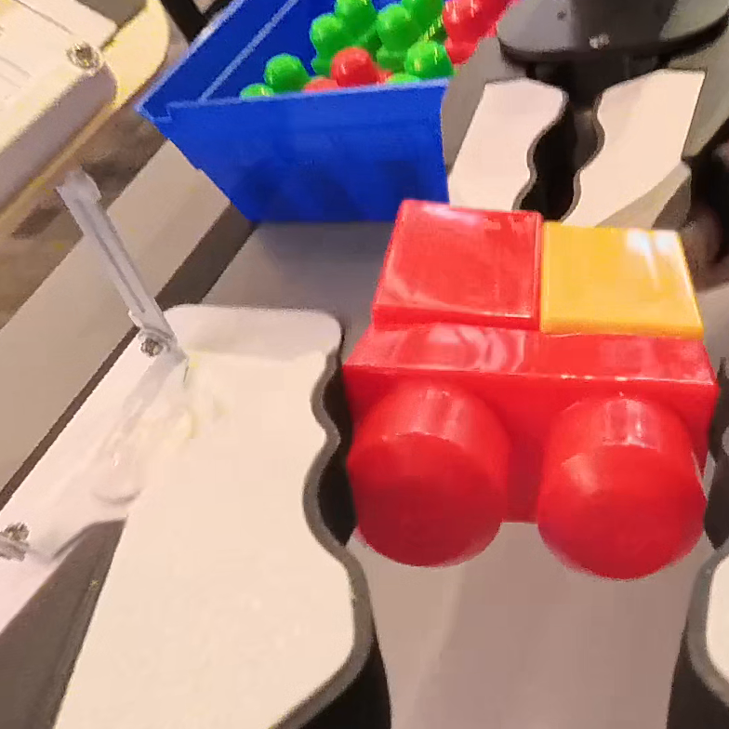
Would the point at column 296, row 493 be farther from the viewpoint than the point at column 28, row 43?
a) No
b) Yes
a
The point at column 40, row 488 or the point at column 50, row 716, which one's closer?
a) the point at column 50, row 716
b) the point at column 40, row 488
a
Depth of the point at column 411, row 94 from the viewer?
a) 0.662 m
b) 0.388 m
b
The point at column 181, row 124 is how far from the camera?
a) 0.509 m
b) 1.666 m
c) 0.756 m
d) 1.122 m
a
